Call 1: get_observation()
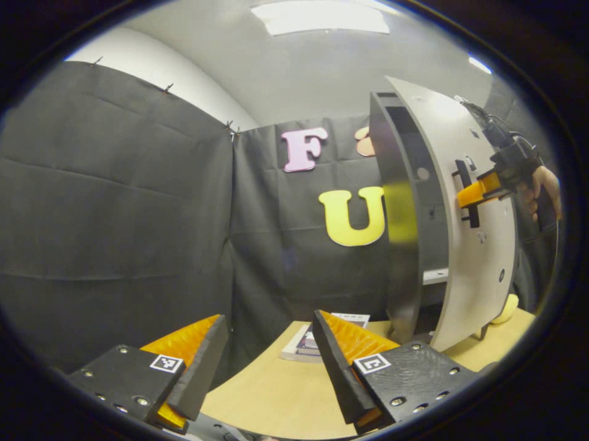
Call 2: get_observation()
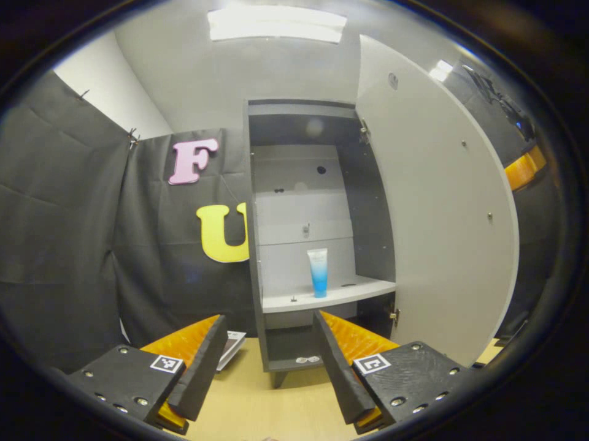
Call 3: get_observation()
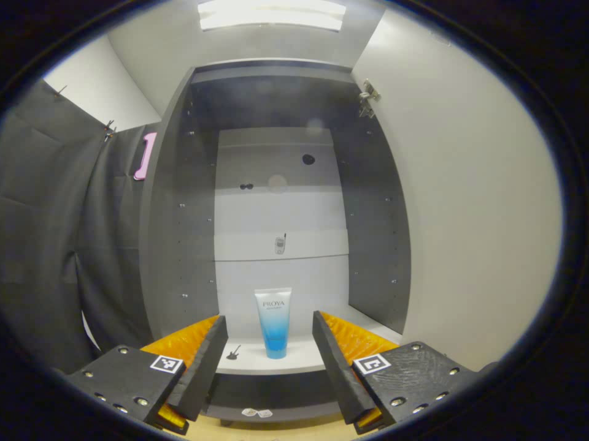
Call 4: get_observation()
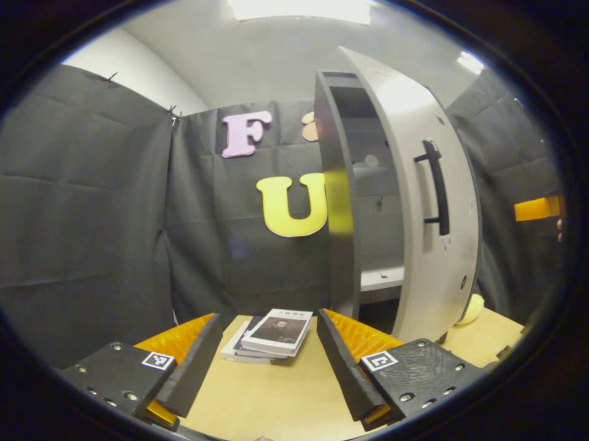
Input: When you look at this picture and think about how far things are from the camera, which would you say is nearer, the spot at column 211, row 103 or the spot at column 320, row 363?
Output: Should be the spot at column 320, row 363.
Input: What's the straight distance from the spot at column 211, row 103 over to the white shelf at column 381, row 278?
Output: I'd say 127.6 inches.
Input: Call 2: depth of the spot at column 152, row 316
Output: About 28.9 inches from the camera.
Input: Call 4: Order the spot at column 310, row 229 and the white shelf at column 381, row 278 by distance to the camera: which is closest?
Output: I'd say the white shelf at column 381, row 278.
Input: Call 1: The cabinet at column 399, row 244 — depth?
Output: Estimated at 24.5 inches.
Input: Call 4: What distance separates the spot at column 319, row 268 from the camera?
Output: That's 36.5 inches.
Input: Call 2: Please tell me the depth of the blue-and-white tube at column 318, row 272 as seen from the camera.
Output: Estimated at 19.1 inches.
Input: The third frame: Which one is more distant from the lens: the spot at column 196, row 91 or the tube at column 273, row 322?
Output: The more distant is the spot at column 196, row 91.
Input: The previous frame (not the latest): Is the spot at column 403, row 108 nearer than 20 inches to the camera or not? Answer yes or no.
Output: yes
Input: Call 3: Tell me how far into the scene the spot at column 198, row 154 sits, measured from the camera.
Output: Depth: 15.1 inches.
